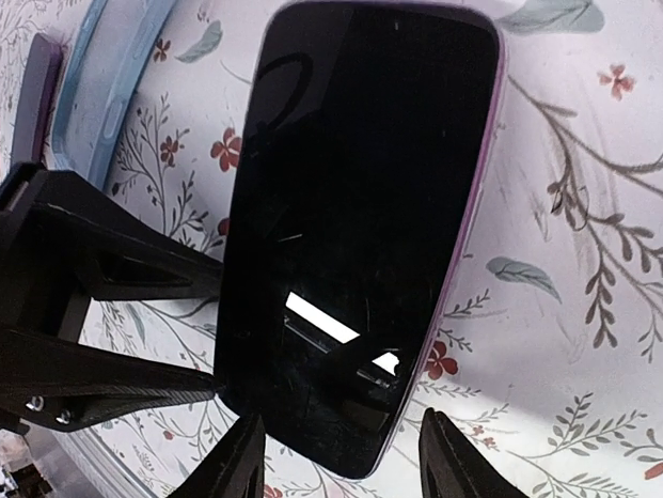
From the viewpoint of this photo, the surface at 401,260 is ninety millimetres away.
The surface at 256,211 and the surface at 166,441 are one hundred seventy-eight millimetres apart.
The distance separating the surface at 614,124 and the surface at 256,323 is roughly one hundred twenty-five millimetres.
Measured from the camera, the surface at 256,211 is one hundred nine millimetres away.
